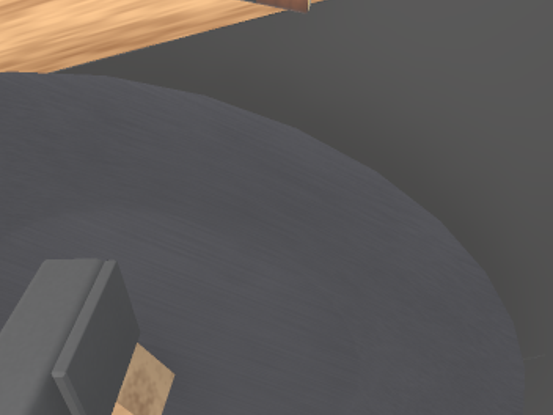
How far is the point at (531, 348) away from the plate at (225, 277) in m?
0.114 metres.
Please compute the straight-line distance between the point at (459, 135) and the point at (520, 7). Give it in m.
0.039 metres.
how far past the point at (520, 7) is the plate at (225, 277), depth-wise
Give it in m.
0.067 metres.
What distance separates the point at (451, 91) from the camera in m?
0.142 metres.
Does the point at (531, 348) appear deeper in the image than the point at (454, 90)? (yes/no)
Yes.
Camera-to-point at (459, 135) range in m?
0.150 metres.
